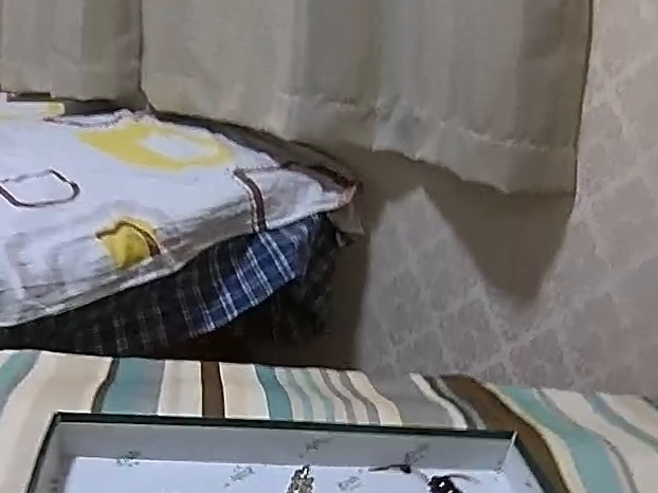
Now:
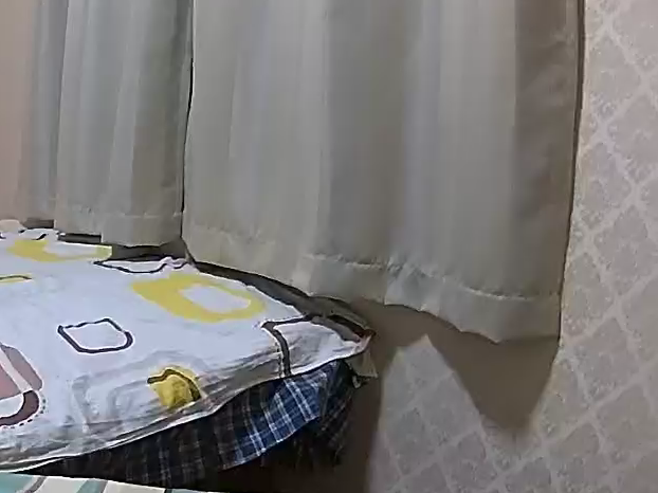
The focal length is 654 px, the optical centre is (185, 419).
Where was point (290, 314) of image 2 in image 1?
[263, 162]
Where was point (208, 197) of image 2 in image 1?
[168, 42]
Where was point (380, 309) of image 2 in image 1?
[367, 157]
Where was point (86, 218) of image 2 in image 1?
[35, 75]
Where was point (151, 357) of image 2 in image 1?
[101, 209]
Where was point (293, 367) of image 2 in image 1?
[268, 219]
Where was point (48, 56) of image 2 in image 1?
out of view
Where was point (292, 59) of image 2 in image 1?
out of view
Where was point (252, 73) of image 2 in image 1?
out of view
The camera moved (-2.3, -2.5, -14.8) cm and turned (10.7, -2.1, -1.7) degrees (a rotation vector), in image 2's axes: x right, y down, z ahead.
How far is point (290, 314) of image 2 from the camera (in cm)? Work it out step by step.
In image 1: (263, 162)
Lens distortion: too large to triangulate
Depth by eye ≈ 123.3 cm
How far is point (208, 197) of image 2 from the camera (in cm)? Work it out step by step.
In image 1: (168, 42)
Lens distortion: too large to triangulate
Depth by eye ≈ 139.6 cm
